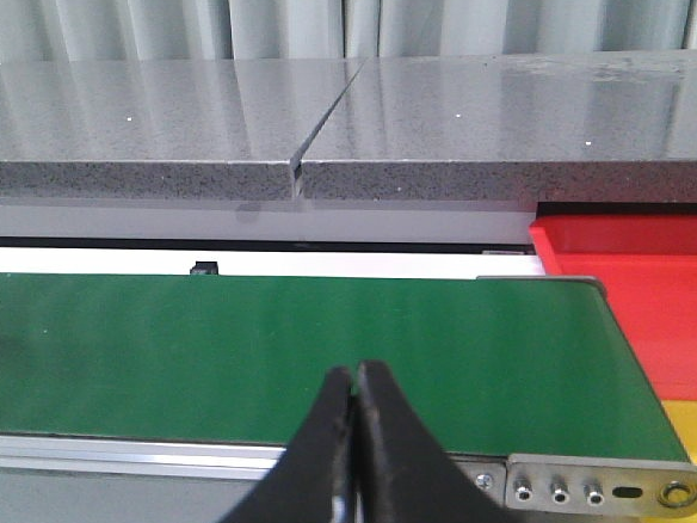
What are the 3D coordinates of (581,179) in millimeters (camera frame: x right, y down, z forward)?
(201, -70, 506)

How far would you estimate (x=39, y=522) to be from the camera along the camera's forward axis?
0.302 meters

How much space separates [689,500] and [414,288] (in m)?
0.182

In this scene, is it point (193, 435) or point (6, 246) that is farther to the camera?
point (6, 246)

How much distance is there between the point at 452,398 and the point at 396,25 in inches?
36.13

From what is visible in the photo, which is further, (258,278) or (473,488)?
(258,278)

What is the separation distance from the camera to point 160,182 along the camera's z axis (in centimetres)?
55.8

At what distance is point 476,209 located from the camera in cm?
54.8

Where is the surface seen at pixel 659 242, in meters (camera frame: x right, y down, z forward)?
(0.279, -0.017, 0.531)

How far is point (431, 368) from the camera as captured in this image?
0.304 metres

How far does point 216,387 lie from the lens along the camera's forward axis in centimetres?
29.8

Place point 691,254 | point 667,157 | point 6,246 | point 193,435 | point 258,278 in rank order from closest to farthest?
point 193,435
point 258,278
point 667,157
point 691,254
point 6,246

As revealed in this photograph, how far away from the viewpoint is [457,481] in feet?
0.241

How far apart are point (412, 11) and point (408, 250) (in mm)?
650

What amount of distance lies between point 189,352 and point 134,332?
0.043 metres

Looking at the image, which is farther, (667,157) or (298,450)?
(667,157)

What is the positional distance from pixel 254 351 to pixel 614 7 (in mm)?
1016

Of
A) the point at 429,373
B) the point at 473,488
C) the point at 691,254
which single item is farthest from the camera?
the point at 691,254

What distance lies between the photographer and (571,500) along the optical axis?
248 mm

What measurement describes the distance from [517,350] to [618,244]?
278 millimetres

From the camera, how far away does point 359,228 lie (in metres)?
0.577

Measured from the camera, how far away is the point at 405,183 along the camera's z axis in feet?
1.737

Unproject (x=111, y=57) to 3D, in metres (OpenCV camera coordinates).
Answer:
(-0.479, -0.411, 1.192)
